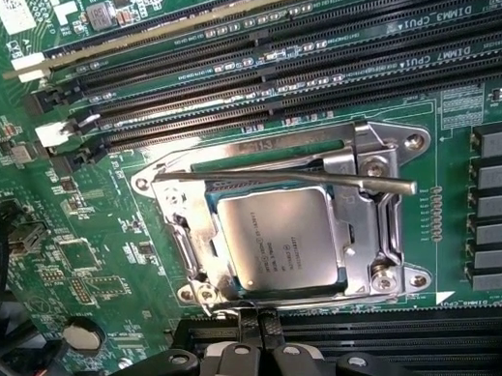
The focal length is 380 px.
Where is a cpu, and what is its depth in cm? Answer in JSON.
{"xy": [280, 240], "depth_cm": 13.6}
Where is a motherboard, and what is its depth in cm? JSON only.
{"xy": [5, 94], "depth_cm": 13.7}
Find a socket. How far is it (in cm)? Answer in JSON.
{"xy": [381, 215], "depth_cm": 12.7}
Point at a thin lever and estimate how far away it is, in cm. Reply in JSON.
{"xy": [284, 176], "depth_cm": 12.6}
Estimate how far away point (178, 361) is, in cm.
9.9
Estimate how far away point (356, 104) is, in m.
0.113
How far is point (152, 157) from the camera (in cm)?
13.8
